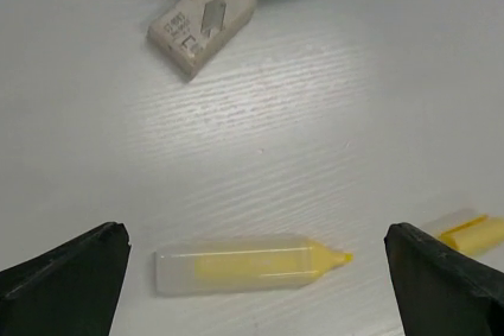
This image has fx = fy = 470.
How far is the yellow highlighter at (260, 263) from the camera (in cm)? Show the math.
Physical span ≈ 10.4 cm
Opposite edges: (156, 270), (352, 257)
Apparent span = √((352 - 156)² + (270 - 257)²) = 196 px
Depth = focal length × physical span / apparent span = 470 × 10.4 / 196 = 24.9 cm
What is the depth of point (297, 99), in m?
0.264
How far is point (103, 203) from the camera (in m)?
0.229
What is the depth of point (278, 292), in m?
0.245
